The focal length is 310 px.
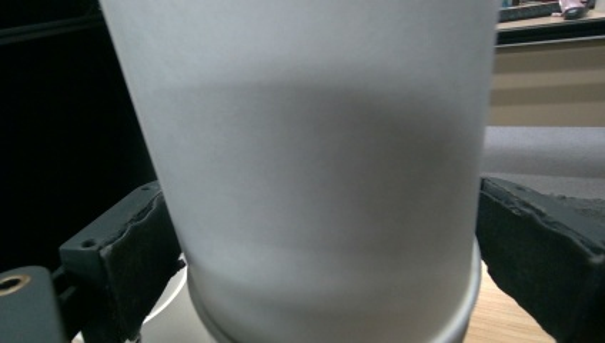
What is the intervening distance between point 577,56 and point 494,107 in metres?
0.31

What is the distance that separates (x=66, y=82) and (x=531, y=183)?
2041 mm

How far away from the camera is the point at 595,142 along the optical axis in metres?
1.75

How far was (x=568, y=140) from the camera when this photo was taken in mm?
1813

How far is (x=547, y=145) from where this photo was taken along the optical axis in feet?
5.93

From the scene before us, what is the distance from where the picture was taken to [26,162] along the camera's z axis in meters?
0.94

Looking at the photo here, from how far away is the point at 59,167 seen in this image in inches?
40.40

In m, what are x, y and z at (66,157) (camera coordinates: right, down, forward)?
(-0.801, -0.045, 1.048)

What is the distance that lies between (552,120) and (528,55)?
0.31 metres

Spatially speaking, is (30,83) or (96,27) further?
(96,27)

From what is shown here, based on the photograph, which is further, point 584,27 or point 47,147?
point 47,147

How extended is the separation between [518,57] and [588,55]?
0.22m

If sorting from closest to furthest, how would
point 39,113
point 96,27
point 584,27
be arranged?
point 584,27, point 39,113, point 96,27

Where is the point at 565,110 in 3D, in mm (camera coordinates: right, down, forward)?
(1091, -249, 1272)

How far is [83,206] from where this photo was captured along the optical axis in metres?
1.10

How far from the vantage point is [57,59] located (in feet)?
3.31

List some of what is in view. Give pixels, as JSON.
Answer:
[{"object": "top cup", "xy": [314, 163]}]

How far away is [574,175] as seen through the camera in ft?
5.07
